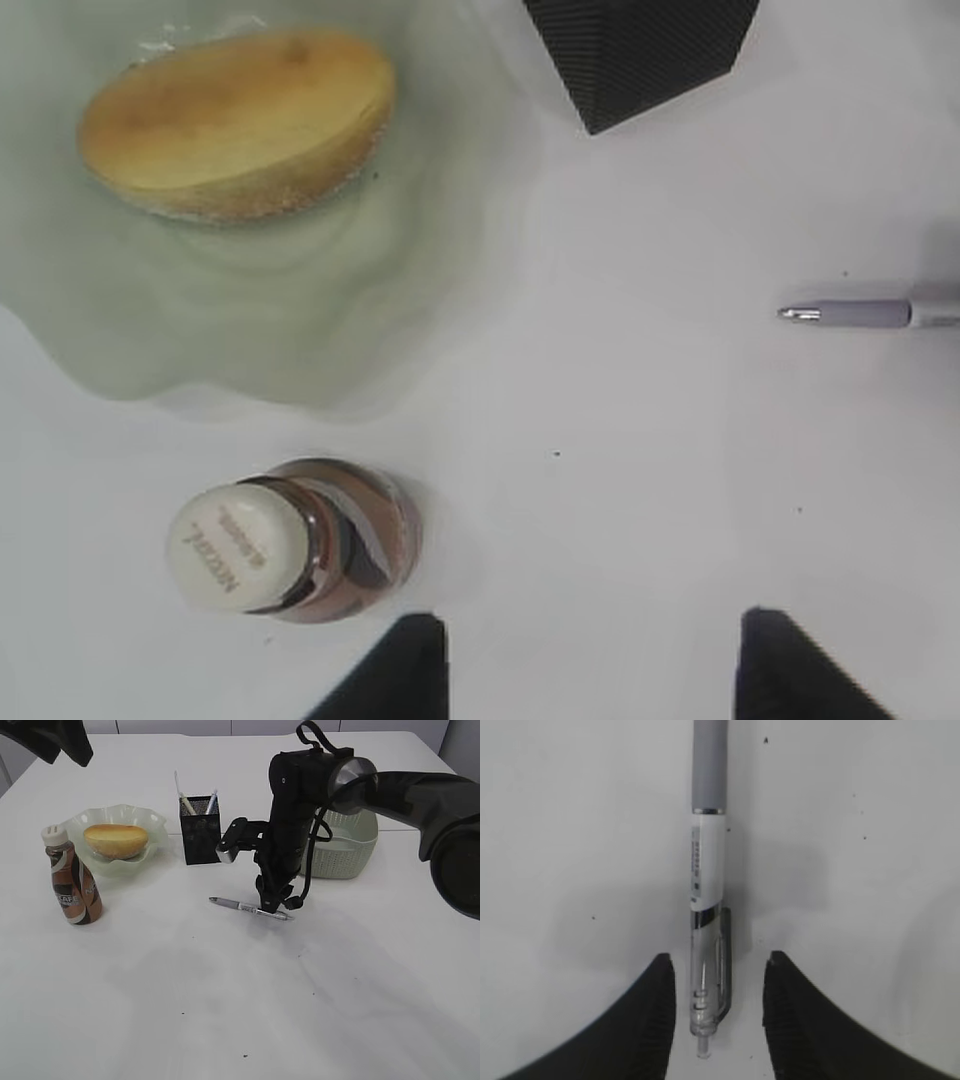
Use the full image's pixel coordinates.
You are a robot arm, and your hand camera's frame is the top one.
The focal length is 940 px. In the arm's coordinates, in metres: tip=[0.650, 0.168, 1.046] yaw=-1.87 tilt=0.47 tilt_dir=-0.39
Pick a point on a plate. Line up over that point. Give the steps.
Plate: at (251, 289)
Going straight down, the gripper lands at: (552, 572)
Gap right in the image ≈ -0.128 m
Gap up in the image ≈ 0.119 m
Image right, in the arm's axes = (cos(yaw), sin(yaw)) = (cos(-1.87), sin(-1.87)) = (-0.295, -0.956)
Image up, in the arm's axes = (-sin(yaw), cos(yaw)) = (0.956, -0.295)
Move = gap right · image right + gap up · image up = -0.128 · (-0.295, -0.956) + 0.119 · (0.956, -0.295) = (0.152, 0.087) m
Goal = tip + move = (0.650, 0.168) + (0.152, 0.087) = (0.802, 0.255) m
Length of the move = √(0.152² + 0.087²) = 0.175 m
Lined up to begin with (within 0.02 m)? 0.175 ≥ 0.02, so no
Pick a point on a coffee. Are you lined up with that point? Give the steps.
Coffee: at (289, 546)
Going straight down, the gripper lands at: (552, 572)
Gap right in the image ≈ -0.070 m
Gap up in the image ≈ 0.014 m
Image right, in the arm's axes = (cos(yaw), sin(yaw)) = (cos(-1.87), sin(-1.87)) = (-0.295, -0.956)
Image up, in the arm's axes = (-sin(yaw), cos(yaw)) = (0.956, -0.295)
Move = gap right · image right + gap up · image up = -0.070 · (-0.295, -0.956) + 0.014 · (0.956, -0.295) = (0.034, 0.063) m
Goal = tip + move = (0.650, 0.168) + (0.034, 0.063) = (0.684, 0.231) m
Length of the move = √(0.034² + 0.063²) = 0.072 m
Lined up (within 0.02 m)? 0.072 ≥ 0.02, so no
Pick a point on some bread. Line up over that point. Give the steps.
Bread: at (240, 119)
Going straight down, the gripper lands at: (552, 572)
Gap right in the image ≈ -0.116 m
Gap up in the image ≈ 0.165 m
Image right, in the arm's axes = (cos(yaw), sin(yaw)) = (cos(-1.87), sin(-1.87)) = (-0.295, -0.956)
Image up, in the arm's axes = (-sin(yaw), cos(yaw)) = (0.956, -0.295)
Move = gap right · image right + gap up · image up = -0.116 · (-0.295, -0.956) + 0.165 · (0.956, -0.295) = (0.192, 0.062) m
Goal = tip + move = (0.650, 0.168) + (0.192, 0.062) = (0.842, 0.230) m
Length of the move = √(0.192² + 0.062²) = 0.202 m
Lined up to begin with (within 0.02 m)? 0.202 ≥ 0.02, so no
